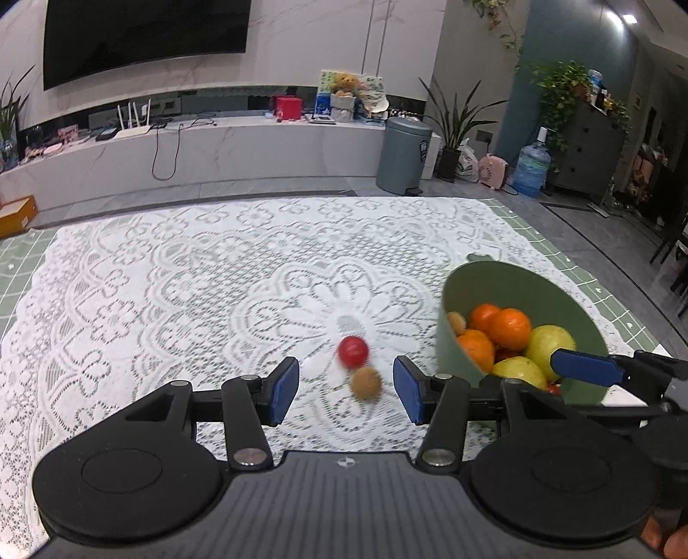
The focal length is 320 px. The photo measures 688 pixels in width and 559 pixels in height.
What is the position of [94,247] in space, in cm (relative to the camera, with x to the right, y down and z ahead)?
(-39.1, -6.2, 38.5)

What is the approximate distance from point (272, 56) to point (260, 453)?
1.927 metres

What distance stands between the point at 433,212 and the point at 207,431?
546mm

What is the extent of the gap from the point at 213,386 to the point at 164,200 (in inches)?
56.98

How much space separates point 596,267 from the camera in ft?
4.960

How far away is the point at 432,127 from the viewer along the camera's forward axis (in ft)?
6.374

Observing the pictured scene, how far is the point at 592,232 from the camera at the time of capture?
195.2 cm

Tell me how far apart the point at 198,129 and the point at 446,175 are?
1.581 meters

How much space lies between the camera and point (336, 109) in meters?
1.657

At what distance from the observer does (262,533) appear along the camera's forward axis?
40mm

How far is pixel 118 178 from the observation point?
1317mm

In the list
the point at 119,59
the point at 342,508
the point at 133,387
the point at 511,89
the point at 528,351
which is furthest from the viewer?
the point at 511,89

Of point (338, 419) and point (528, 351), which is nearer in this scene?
point (338, 419)

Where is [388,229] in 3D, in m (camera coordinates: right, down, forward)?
(0.071, -0.095, 0.522)

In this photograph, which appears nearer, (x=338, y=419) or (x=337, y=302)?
(x=338, y=419)

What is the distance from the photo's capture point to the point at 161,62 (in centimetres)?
119.5

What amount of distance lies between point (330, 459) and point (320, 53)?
6.514 feet

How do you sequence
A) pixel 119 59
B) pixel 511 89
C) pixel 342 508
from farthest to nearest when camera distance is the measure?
pixel 511 89 → pixel 119 59 → pixel 342 508

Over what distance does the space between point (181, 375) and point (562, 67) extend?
10.427 ft

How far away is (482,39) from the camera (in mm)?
1605

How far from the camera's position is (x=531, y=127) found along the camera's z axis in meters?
2.160

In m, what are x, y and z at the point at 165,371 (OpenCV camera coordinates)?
(-0.170, 0.079, 0.263)

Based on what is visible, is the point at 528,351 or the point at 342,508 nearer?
the point at 342,508
